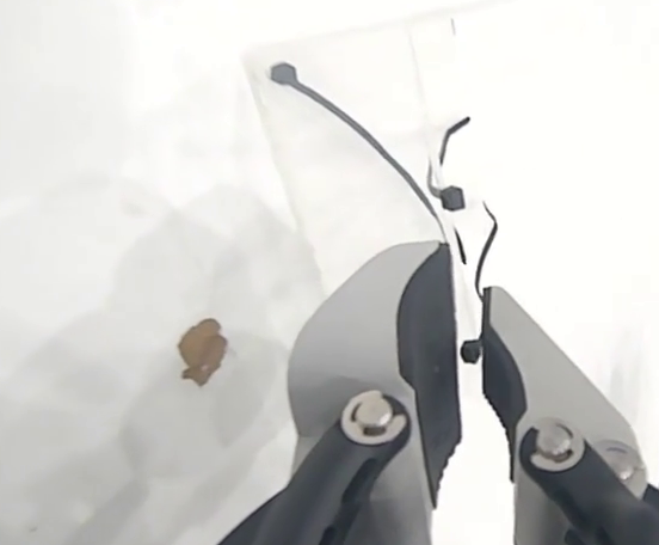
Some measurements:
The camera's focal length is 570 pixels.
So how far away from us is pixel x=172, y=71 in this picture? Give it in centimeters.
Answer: about 12.6 centimeters
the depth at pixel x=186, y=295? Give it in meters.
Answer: about 0.132 meters
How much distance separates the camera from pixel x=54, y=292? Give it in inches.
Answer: about 4.4 inches
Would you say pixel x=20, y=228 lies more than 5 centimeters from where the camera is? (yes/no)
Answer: yes
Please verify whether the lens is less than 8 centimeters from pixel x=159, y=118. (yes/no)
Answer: no
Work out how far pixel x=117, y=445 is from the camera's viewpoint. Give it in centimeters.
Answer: about 12.2 centimeters
